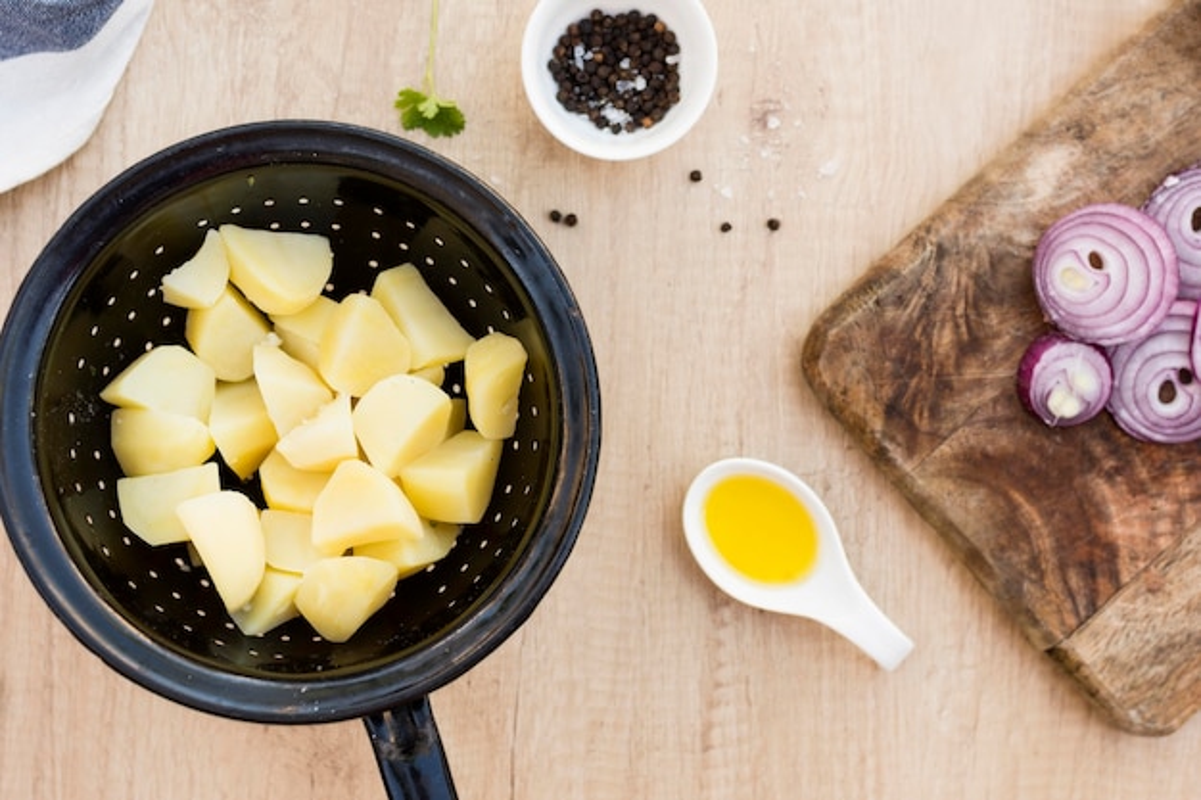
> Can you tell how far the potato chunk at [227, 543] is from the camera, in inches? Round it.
The camera is 28 in from the potato chunk at [227, 543].
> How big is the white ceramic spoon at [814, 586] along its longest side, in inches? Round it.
Best guess, 5 in.
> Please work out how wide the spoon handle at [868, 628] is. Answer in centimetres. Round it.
Around 2 cm across.
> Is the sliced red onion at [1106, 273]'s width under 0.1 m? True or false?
true
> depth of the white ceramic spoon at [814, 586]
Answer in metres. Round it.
I'd say 0.81 m.
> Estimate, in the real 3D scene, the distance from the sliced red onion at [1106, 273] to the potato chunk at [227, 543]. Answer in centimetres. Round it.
Just about 38 cm.
